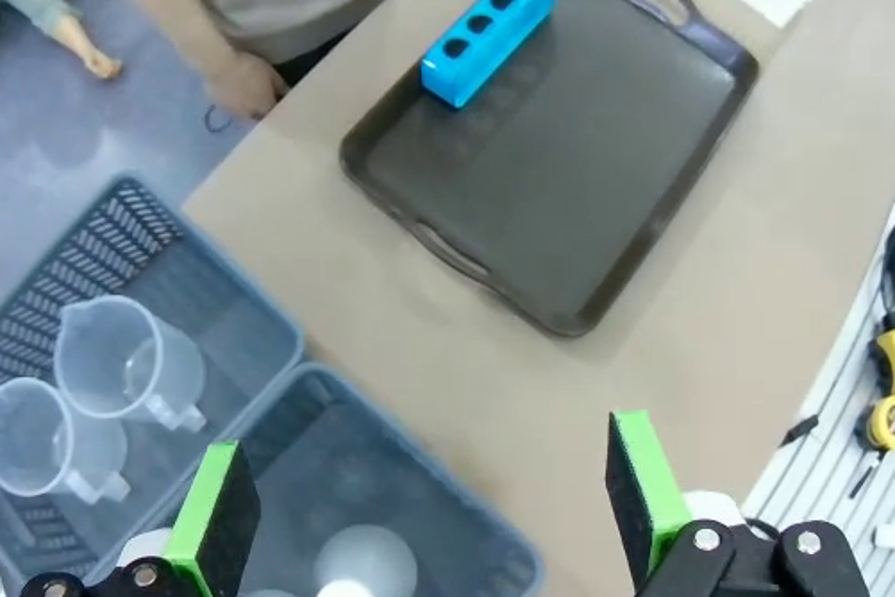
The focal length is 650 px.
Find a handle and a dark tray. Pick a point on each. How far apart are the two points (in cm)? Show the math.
Handle: pixel (465, 265), depth ~ 54.7 cm
Dark tray: pixel (540, 190), depth ~ 59.5 cm
Difference across the image ~ 10.6 cm
Depth difference = 59.5 - 54.7 = 4.8 cm
Distance = sqrt(difference across the image**2 + depth difference**2) = sqrt(10.6**2 + 4.8**2) = 11.6 cm
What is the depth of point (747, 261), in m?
0.56
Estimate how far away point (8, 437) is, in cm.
48.0
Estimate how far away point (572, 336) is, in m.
0.53
